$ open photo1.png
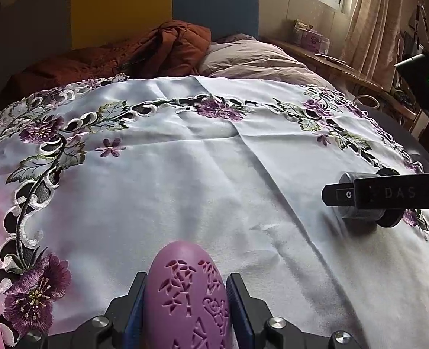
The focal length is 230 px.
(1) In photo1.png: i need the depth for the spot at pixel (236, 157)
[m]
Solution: 0.219 metres
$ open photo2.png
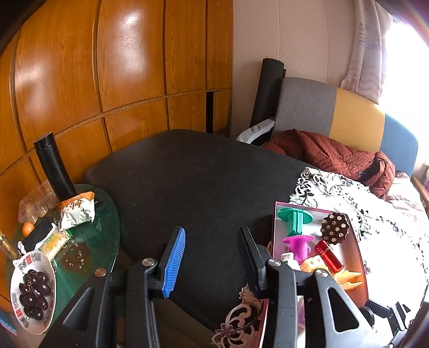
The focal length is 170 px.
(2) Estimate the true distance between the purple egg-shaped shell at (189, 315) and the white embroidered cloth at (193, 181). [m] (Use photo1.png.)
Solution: 0.116 metres
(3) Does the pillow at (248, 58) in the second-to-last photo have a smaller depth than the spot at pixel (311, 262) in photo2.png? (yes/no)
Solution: No
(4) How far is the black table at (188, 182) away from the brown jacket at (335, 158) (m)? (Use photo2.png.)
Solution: 0.708 metres
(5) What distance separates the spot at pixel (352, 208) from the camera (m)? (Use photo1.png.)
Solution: 0.165 metres
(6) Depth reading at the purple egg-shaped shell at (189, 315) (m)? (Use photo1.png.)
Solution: 0.081 metres
